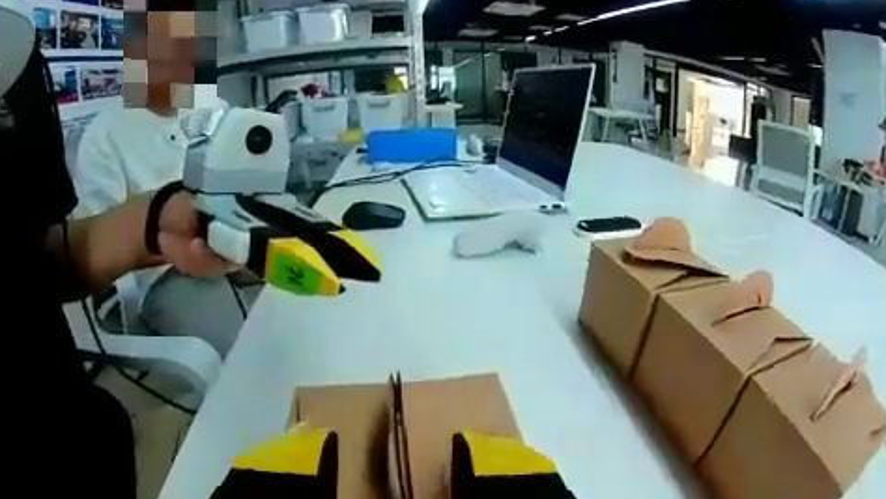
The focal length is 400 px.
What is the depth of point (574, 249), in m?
0.495
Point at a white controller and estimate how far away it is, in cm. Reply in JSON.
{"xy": [501, 238], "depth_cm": 49.1}
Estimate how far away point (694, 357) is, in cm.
18.3
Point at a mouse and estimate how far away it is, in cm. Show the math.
Location: (372, 213)
Edges: (342, 215), (406, 215)
Size in pixels = 406 - 342 = 64 px
True size: about 10.0 cm
Depth = focal length * true size / size in pixels = 400 * 10.0 / 64 = 62.5 cm
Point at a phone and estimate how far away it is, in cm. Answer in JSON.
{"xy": [610, 225], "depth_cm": 54.5}
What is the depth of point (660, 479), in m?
0.170
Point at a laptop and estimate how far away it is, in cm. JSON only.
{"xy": [543, 126], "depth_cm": 70.1}
